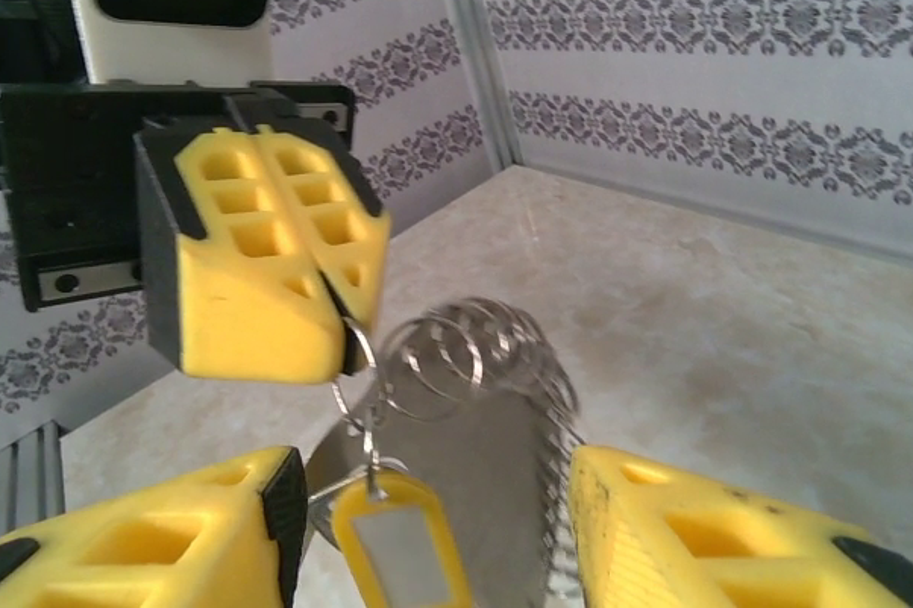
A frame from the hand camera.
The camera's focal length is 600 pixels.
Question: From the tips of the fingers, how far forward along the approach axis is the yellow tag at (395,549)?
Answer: Close to 0.014 meters.

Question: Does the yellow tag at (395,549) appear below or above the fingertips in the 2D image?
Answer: The yellow tag at (395,549) appears below the fingertips in the 2D image.

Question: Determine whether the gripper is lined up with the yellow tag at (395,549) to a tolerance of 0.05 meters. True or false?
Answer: true

